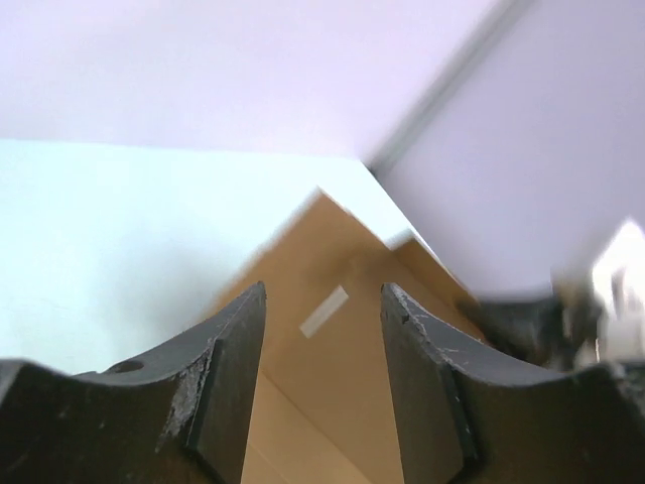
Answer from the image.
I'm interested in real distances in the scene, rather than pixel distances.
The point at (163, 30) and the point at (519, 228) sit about 26 in from each other.
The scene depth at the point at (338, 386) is 15 in.
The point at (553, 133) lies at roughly 27 in from the camera.
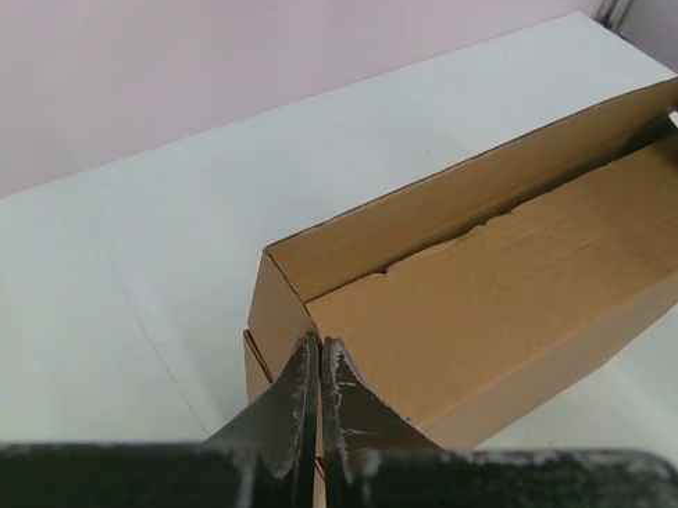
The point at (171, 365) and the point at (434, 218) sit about 9 in from each other.
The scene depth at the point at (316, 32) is 21 in.
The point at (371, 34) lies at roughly 23 in from the camera.
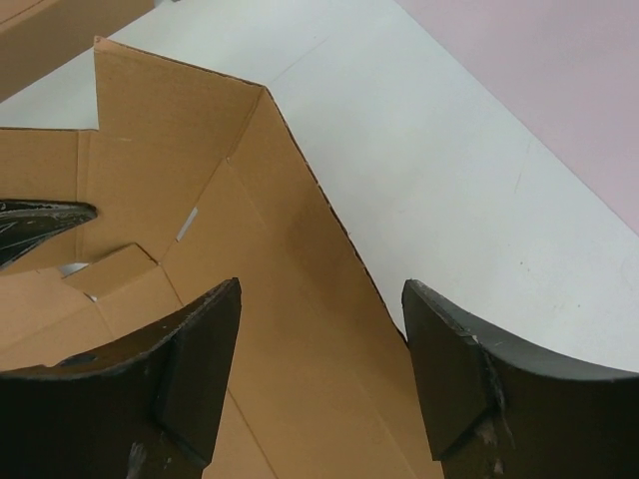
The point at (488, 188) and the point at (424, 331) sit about 13 in from each other.
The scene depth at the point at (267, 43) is 16 in.
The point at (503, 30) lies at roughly 15 in from the camera.
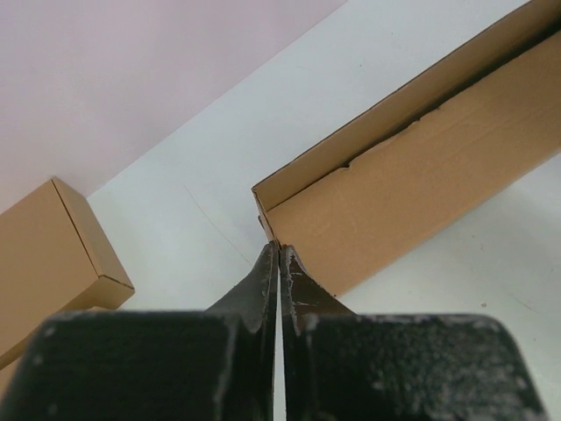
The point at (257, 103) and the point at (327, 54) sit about 5 in from each other.
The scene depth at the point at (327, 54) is 21 in.
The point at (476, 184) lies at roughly 8 in from the camera.
